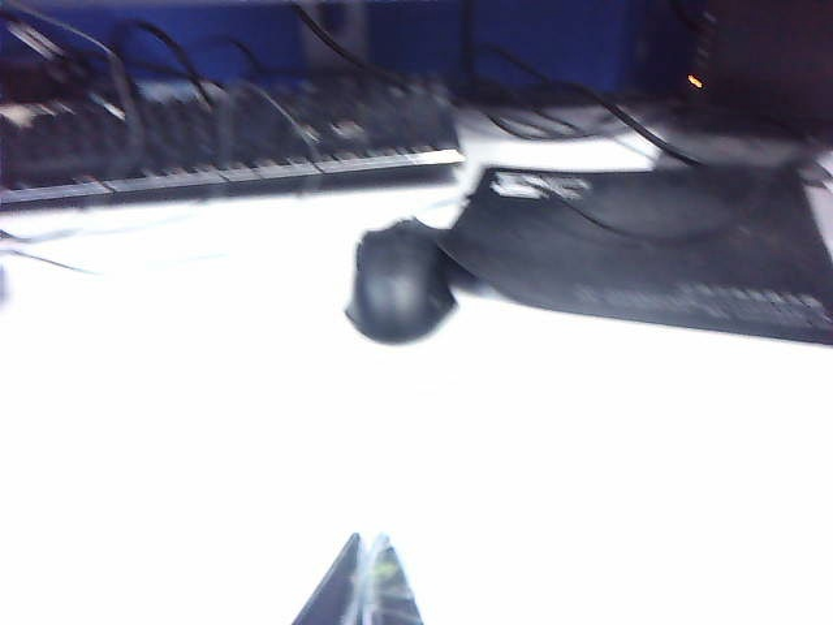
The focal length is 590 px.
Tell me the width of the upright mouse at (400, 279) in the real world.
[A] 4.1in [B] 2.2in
[B] 2.2in
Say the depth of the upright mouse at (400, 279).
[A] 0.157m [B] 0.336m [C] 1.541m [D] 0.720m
[B] 0.336m
